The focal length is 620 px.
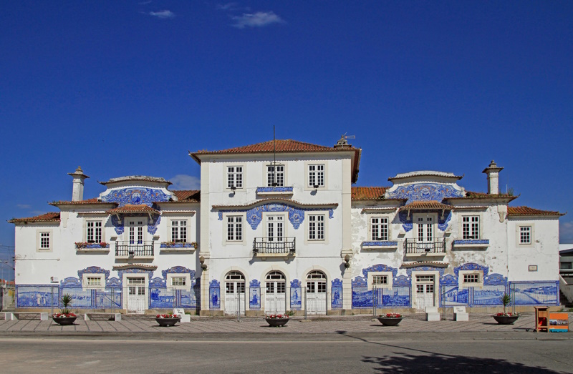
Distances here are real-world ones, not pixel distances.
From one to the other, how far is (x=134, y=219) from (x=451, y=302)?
19524 millimetres

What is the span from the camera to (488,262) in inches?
1427

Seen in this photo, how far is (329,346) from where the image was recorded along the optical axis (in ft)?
73.1

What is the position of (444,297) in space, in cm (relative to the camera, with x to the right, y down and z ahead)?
(905, 632, 3569)

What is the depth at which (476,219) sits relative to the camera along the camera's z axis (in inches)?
1447

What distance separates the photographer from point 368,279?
36375 millimetres

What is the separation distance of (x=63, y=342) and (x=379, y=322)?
1540cm

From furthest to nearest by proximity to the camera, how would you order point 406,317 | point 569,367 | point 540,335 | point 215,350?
point 406,317 → point 540,335 → point 215,350 → point 569,367

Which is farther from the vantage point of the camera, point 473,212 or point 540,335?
point 473,212

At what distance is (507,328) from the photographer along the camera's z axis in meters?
27.8

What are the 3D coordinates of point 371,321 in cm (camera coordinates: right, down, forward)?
(444, 704, 3256)

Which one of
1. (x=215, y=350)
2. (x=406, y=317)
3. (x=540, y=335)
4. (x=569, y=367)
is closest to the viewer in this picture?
(x=569, y=367)

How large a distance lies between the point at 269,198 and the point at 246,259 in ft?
12.5

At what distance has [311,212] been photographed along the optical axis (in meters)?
36.2

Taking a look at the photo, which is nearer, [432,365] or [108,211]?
[432,365]

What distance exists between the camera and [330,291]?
117 ft

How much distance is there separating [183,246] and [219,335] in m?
11.8

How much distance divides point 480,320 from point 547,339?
27.2ft

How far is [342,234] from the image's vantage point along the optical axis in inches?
1414

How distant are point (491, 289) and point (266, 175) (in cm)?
1464

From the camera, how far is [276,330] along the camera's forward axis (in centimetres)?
2812

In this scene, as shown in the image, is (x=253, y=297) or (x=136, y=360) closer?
(x=136, y=360)

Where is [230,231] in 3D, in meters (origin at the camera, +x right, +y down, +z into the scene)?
(-3.30, 2.61, 36.59)
